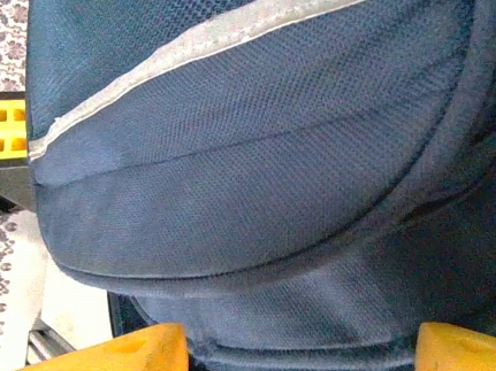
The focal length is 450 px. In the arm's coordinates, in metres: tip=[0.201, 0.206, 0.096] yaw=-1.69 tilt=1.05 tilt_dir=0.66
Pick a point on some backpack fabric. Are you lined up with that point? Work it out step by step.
Backpack fabric: at (276, 124)
Spot straight below the gripper: (346, 339)
Gap right in the picture ≈ -0.001 m
Gap up in the picture ≈ 0.046 m
Picture right, in the arm's axes = (cos(yaw), sin(yaw)) = (cos(-1.69), sin(-1.69)) = (-0.119, -0.993)
Picture up, in the arm's axes = (-sin(yaw), cos(yaw)) = (0.993, -0.119)
Move = gap right × picture right + gap up × picture up = -0.001 × (-0.119, -0.993) + 0.046 × (0.993, -0.119) = (0.046, -0.004) m
Target = tip + move = (0.201, 0.206) + (0.046, -0.004) = (0.247, 0.202) m
Length of the move = √(0.046² + (-0.004)²) = 0.046 m
Lined up (within 0.02 m)? 0.046 ≥ 0.02, so no
